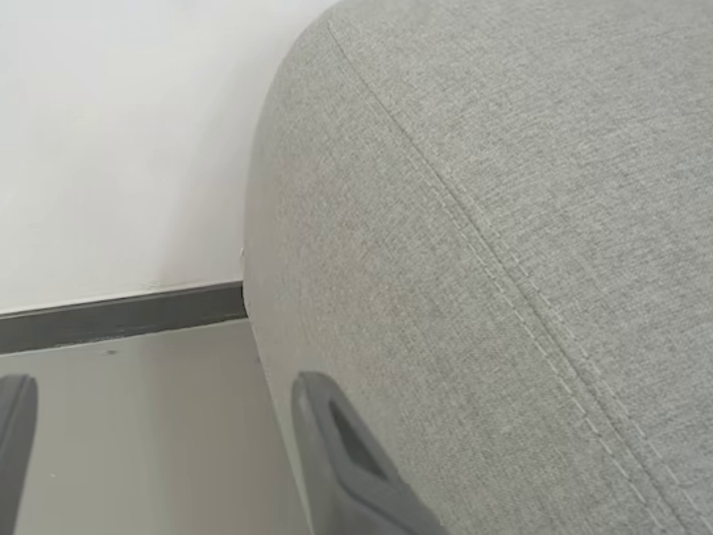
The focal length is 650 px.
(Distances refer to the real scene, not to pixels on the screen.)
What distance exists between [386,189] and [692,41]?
12.5 centimetres

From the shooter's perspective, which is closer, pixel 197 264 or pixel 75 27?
pixel 75 27

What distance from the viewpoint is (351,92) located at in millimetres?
334

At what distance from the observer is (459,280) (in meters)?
0.23

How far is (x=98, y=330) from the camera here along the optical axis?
1.935 feet

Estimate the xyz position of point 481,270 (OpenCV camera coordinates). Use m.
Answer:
(0.039, 0.002, 0.229)

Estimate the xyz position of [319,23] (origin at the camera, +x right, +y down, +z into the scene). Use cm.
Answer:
(-2.4, -14.2, 41.1)

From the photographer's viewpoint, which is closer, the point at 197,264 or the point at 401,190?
the point at 401,190

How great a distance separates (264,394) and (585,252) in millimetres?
405

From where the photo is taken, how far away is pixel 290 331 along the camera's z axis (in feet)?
1.23

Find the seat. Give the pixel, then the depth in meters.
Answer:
(660,248), 0.211 meters

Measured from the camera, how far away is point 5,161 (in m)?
0.47

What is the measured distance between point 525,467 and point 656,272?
2.57 inches

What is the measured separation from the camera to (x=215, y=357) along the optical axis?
0.60m

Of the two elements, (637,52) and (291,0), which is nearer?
(637,52)

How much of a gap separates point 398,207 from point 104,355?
425mm

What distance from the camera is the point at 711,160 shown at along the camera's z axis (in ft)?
0.77

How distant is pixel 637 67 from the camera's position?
0.28 m
